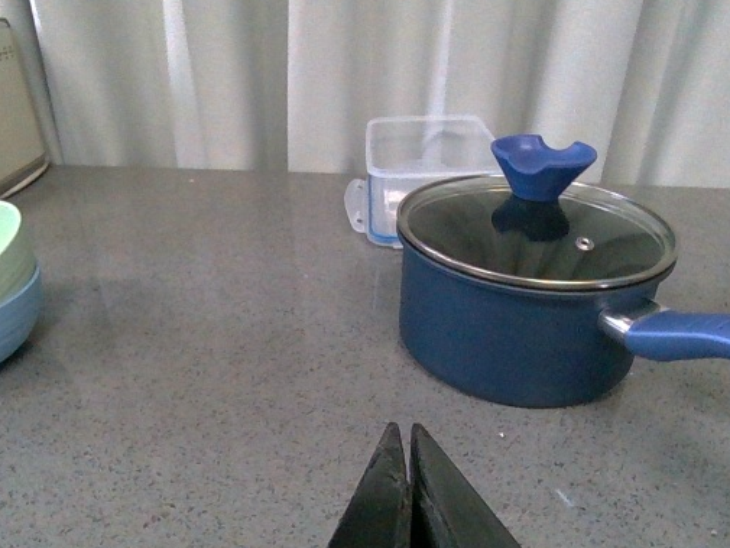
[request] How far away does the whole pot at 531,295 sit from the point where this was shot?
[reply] around 29.8 centimetres
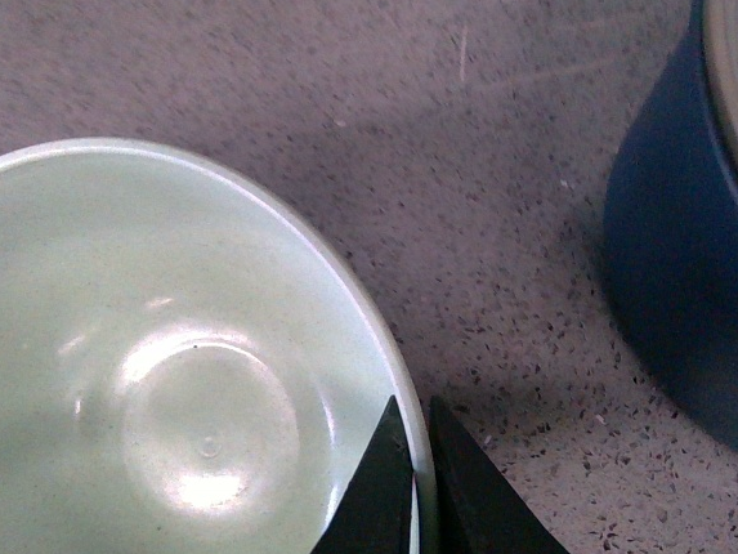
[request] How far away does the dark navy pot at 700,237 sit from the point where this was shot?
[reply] around 10.0 centimetres
